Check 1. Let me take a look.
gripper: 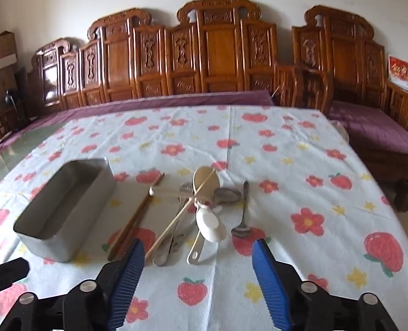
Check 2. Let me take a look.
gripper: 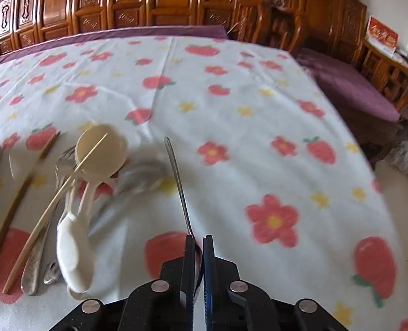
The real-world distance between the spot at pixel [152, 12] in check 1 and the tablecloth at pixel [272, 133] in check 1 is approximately 128.8 centimeters.
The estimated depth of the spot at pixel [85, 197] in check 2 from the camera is 17.2 centimeters.
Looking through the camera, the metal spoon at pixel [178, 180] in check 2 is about 21.5 centimeters away.
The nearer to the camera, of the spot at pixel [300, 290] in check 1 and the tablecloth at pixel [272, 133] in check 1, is the spot at pixel [300, 290] in check 1.
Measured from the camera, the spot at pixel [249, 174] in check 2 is 23.0 centimeters away.
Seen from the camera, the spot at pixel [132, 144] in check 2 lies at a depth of 24.2 centimeters.
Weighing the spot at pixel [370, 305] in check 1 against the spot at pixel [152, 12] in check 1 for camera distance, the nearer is the spot at pixel [370, 305] in check 1.
